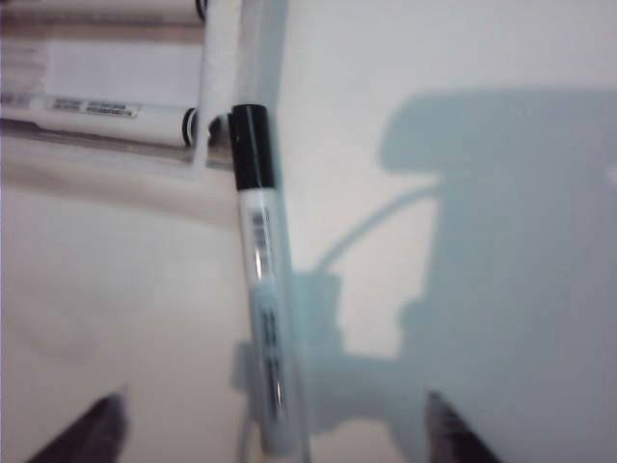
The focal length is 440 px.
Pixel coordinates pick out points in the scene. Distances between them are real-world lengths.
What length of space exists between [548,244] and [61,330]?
213 mm

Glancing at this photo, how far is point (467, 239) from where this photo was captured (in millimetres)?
160

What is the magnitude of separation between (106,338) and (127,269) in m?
0.034

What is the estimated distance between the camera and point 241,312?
18.4 centimetres

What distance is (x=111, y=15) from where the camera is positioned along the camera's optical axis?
177 mm

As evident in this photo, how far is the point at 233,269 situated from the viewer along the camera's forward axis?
184mm

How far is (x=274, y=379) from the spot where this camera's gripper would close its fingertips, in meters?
0.074

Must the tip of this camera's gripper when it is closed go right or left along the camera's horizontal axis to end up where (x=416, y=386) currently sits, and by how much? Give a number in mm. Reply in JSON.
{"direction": "right", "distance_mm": 48}

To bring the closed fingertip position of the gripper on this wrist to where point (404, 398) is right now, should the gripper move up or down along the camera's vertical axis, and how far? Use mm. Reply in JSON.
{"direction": "down", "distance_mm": 27}

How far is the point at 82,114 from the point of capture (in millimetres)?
182

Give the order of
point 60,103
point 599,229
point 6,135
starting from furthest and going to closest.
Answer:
point 6,135 > point 60,103 > point 599,229

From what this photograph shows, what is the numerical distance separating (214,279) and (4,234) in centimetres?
11.4

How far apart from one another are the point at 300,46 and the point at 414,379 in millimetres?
137

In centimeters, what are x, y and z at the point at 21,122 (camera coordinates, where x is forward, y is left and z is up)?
(19.3, 12.8, 4.7)

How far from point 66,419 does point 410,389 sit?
0.164 meters

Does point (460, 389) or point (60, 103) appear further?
point (60, 103)

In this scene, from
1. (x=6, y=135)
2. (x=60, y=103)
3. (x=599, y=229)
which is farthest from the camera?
(x=6, y=135)

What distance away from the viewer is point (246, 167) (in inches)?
6.41

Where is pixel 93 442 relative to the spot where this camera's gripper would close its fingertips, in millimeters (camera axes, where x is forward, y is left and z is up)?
(-15, 32, -2)

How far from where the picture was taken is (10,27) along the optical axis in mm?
199

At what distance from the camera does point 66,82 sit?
0.639 ft

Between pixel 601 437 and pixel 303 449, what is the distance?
0.357 feet

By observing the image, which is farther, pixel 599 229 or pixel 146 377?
pixel 146 377

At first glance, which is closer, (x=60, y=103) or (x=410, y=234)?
(x=410, y=234)

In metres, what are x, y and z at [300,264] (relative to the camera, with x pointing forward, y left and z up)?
(0.177, 0.006, -0.014)

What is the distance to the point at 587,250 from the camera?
0.150 meters

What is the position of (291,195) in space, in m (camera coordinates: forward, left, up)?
(0.177, 0.009, 0.014)
